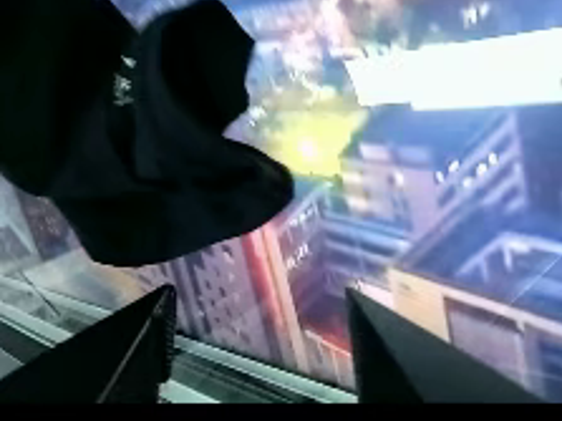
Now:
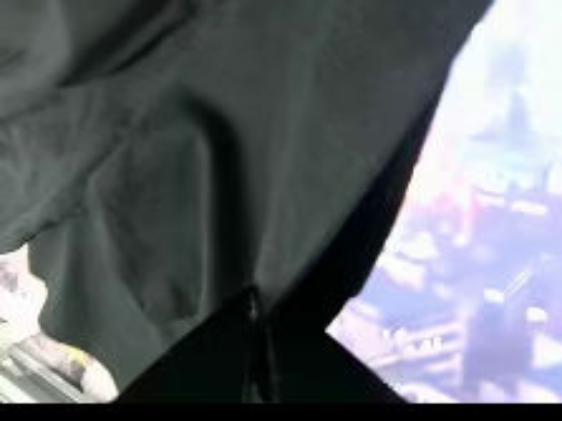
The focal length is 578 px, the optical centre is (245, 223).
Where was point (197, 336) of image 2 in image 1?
on the gripper
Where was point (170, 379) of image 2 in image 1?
on the gripper
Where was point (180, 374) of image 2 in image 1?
on the gripper
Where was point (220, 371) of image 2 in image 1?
on the gripper
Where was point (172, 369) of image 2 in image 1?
on the gripper
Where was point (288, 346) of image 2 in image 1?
on the gripper
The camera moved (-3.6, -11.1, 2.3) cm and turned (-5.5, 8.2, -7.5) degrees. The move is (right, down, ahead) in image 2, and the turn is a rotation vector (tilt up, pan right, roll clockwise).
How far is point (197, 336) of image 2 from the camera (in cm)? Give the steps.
In image 1: it moves with the camera, so can't triangulate
Estimated depth: about 15.0 cm
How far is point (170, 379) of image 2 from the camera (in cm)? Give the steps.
In image 1: it moves with the camera, so can't triangulate
Estimated depth: about 12.7 cm
